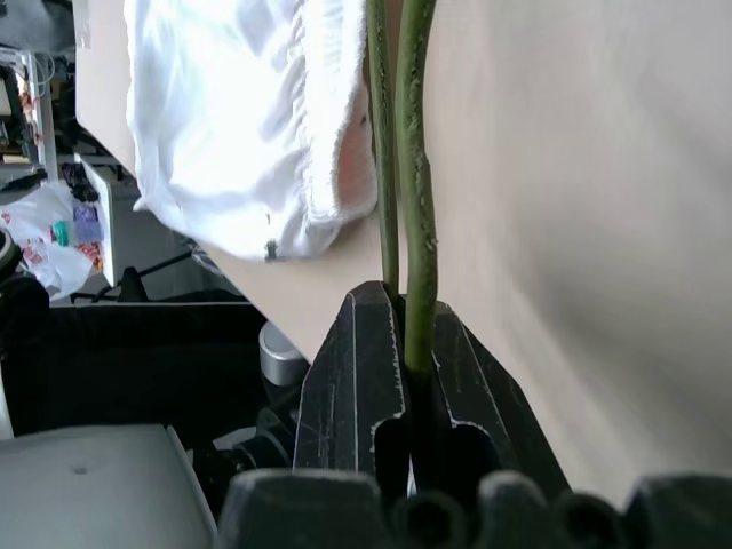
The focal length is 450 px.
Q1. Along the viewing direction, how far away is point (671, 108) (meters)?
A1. It's 0.088 meters away.

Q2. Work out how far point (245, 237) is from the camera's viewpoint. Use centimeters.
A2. Point (245, 237) sits about 22.5 centimeters away.

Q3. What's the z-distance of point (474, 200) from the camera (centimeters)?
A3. Roughly 12.8 centimeters from the viewpoint.

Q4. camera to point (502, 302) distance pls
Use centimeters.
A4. 12.4 centimeters, roughly.

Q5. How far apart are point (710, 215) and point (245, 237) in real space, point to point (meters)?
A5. About 0.186 meters.

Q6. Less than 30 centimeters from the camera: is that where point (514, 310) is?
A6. yep

